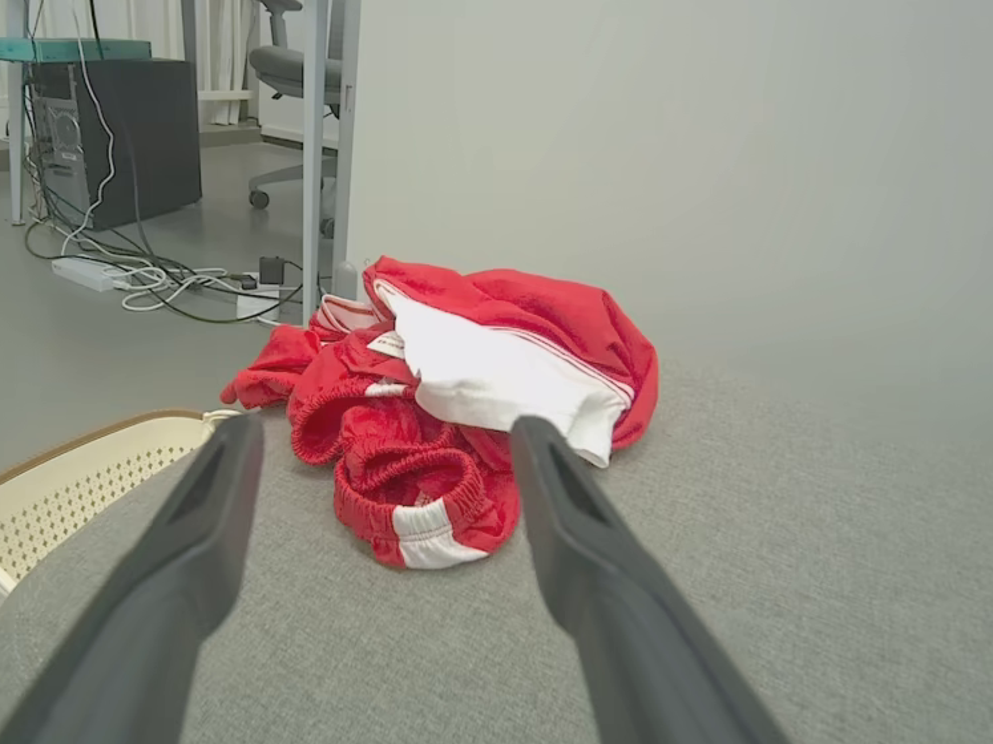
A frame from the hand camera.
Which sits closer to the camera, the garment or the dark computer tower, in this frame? The garment.
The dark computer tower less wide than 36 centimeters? No.
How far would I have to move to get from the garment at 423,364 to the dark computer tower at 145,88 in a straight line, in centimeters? 206.6 centimeters.
